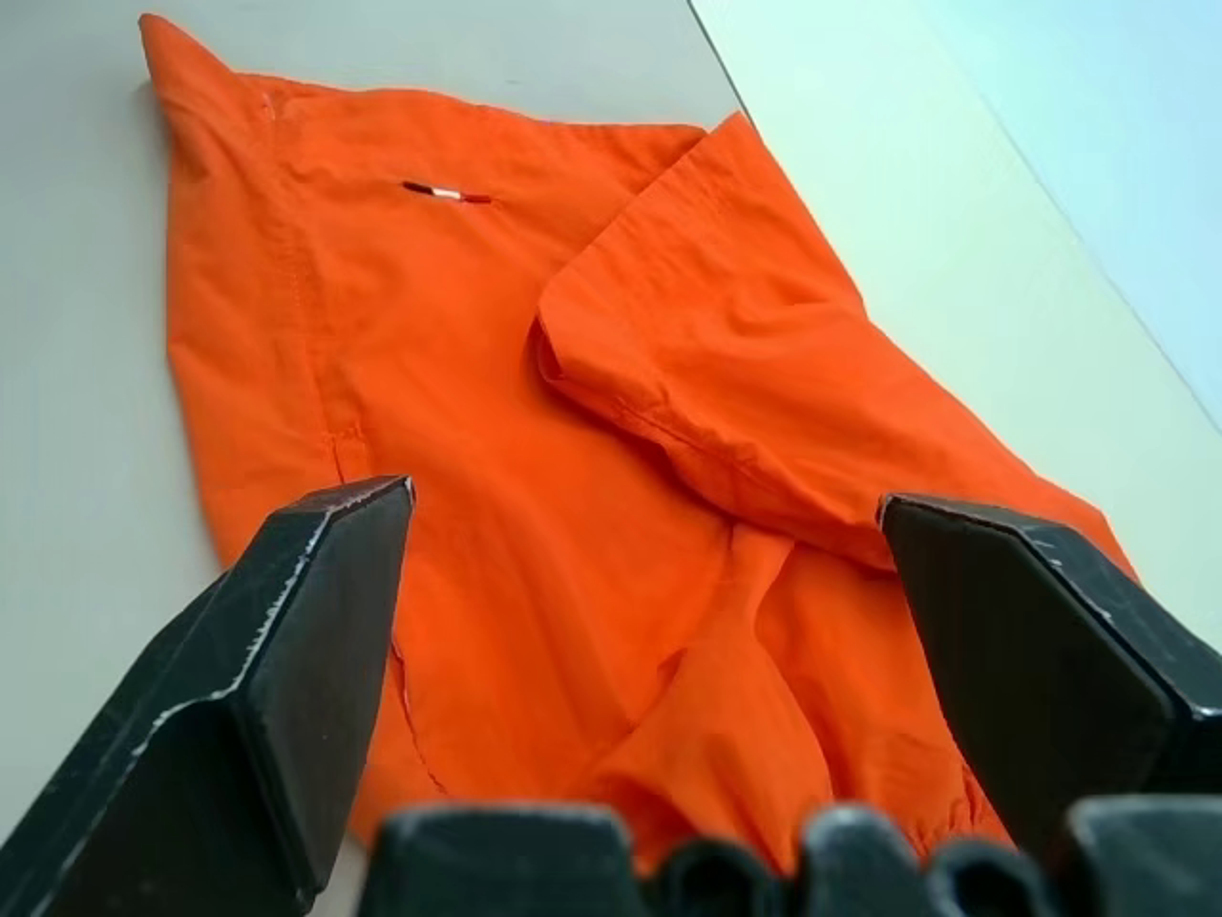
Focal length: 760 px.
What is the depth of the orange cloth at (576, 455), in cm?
25.2
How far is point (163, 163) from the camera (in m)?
0.26
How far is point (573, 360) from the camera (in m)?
0.25
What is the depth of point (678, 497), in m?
0.26
